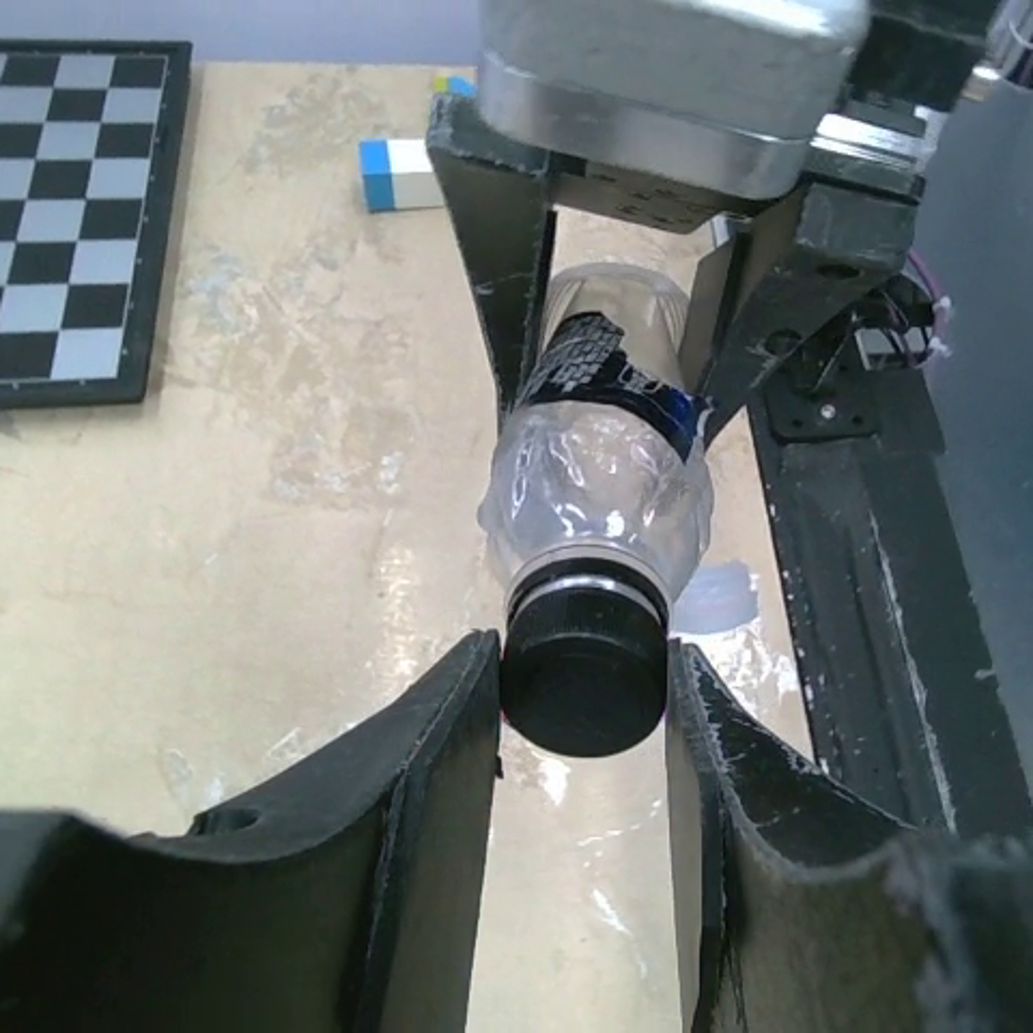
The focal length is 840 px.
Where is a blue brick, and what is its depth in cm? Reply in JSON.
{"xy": [397, 175], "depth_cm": 56.6}
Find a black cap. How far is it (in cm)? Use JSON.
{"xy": [586, 672], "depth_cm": 13.8}
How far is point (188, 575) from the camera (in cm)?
46.0
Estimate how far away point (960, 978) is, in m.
0.033
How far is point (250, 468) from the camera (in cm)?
49.2
